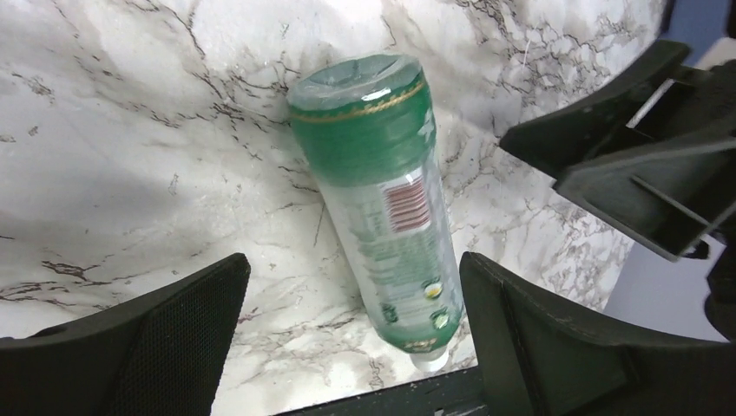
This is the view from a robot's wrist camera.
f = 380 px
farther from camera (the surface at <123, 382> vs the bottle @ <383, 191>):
The bottle @ <383, 191>.
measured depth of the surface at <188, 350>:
9.8cm.
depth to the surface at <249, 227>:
19.6cm.
